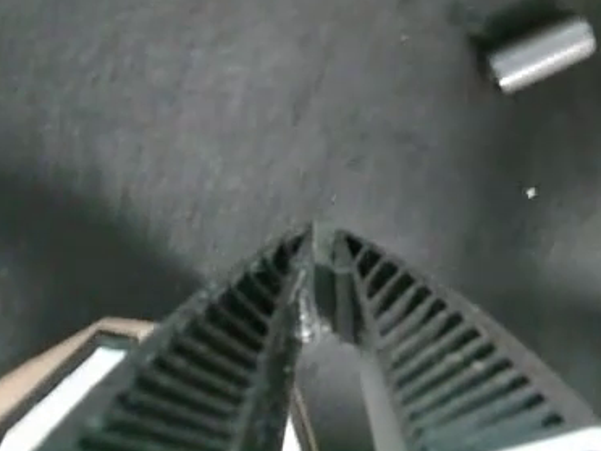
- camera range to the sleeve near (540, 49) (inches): 9.8
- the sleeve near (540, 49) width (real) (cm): 1.6
